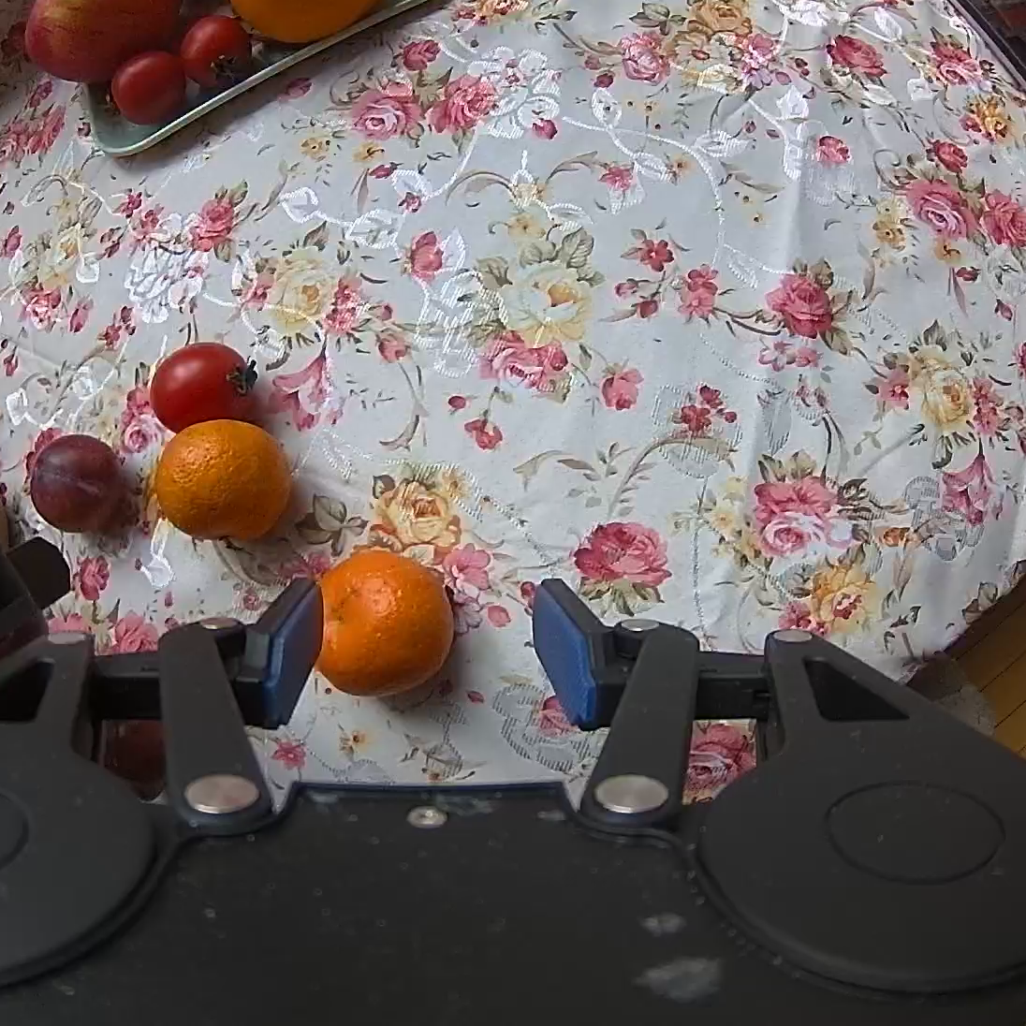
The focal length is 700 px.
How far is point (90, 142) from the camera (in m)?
0.28
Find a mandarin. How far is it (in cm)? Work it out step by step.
Pixel: (384, 622)
Endpoints: (384, 696), (387, 550)
Size in pixels = √((387 - 384)² + (696 - 550)²) = 146 px
True size ≈ 4.0 cm
Depth = focal length · true size / size in pixels = 700 · 4.0 / 146 = 19.2 cm
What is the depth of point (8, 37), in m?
0.29
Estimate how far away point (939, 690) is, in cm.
43.2
